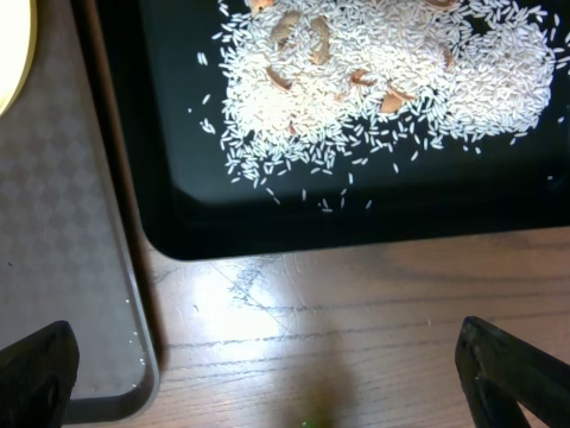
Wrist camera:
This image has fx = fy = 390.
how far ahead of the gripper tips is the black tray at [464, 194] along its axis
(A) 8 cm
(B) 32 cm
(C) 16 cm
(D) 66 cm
(C) 16 cm
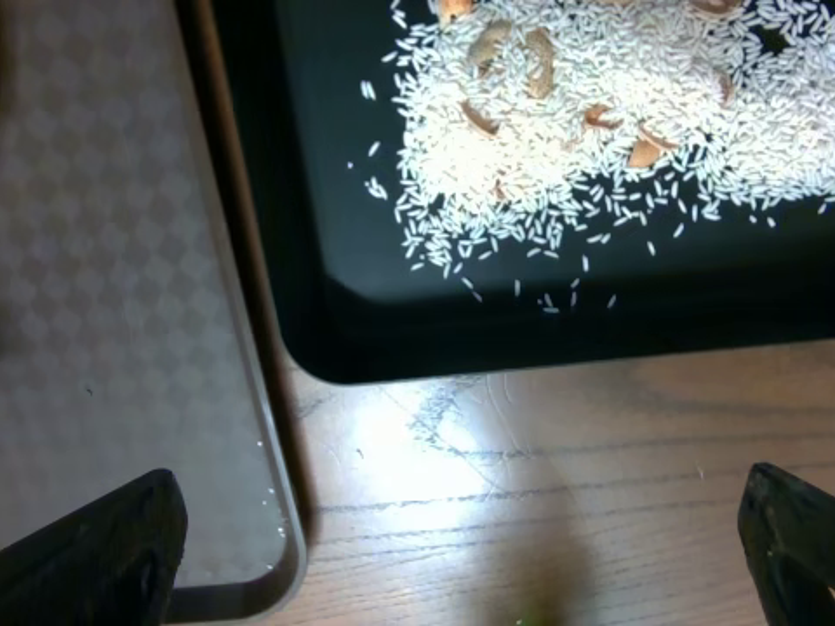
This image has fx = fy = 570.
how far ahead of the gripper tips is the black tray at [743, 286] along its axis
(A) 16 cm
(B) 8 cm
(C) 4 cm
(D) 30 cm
(A) 16 cm
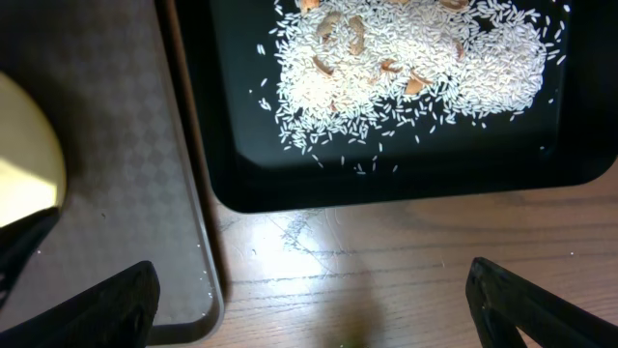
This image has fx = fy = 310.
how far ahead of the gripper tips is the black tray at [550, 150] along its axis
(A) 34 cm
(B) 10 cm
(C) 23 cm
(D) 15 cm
(D) 15 cm
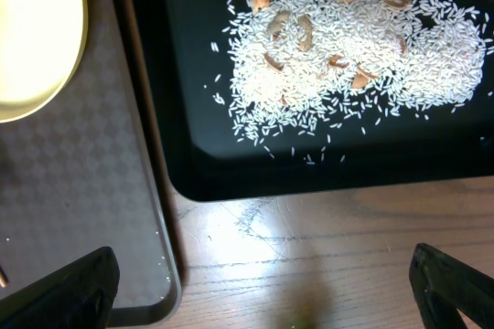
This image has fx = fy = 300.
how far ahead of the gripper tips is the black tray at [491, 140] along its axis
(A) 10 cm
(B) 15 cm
(B) 15 cm
